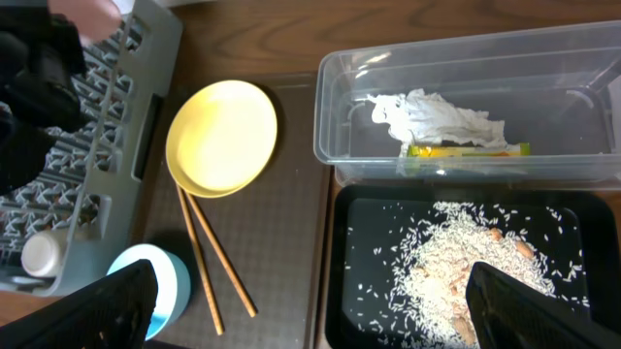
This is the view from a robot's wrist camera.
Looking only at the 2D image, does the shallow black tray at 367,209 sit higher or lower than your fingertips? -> higher
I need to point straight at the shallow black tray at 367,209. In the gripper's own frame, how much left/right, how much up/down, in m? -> right by 0.073 m, then down by 0.135 m
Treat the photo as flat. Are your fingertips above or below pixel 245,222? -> below
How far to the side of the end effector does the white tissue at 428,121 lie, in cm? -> right by 14.4 cm
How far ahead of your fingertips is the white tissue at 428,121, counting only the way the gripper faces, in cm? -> around 30.2 cm
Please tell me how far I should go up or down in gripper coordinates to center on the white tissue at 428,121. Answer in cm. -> down by 3.0 cm
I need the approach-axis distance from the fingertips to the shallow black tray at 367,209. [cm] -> around 27.0 cm
